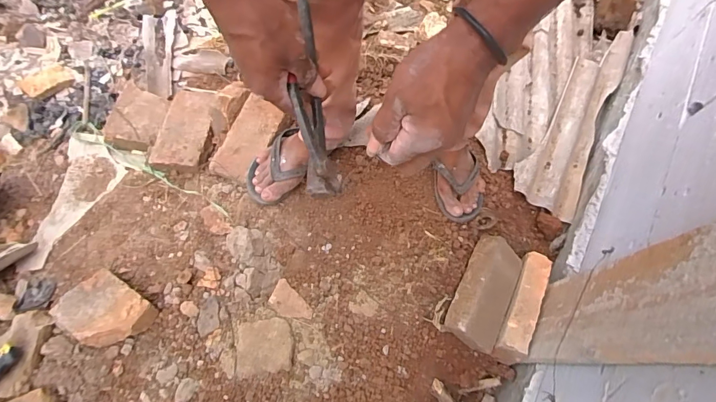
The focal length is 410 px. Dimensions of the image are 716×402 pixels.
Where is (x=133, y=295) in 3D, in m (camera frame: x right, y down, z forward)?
(-0.371, 0.157, 0.678)

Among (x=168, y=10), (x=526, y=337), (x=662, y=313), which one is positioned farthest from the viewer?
(x=168, y=10)

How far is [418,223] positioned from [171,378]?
51.7 cm

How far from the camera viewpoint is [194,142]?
86.6 cm

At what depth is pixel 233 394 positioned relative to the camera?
651 millimetres

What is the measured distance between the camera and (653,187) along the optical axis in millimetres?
673

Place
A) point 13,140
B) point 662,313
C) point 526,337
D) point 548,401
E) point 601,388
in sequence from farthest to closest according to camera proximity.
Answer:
point 13,140 > point 526,337 > point 548,401 > point 601,388 > point 662,313

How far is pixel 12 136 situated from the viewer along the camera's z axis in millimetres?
913

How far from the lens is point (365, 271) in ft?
2.545

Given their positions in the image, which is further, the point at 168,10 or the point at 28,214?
the point at 168,10

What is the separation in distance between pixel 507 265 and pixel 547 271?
87mm

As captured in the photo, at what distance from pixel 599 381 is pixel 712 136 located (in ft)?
1.256

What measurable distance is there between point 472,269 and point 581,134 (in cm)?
48.6

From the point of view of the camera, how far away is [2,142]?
910mm

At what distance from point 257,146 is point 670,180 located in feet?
2.384

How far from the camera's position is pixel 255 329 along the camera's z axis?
0.685 meters

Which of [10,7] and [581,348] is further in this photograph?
[10,7]

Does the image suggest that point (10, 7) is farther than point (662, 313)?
Yes

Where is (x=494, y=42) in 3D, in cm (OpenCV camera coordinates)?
(9.7, -11.3, 29.2)

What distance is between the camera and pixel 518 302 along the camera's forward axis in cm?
78.3

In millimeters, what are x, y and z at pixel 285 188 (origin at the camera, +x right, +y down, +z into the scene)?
(-142, -23, 798)

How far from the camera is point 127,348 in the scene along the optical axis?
2.175 ft

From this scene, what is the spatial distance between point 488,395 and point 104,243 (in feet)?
2.626
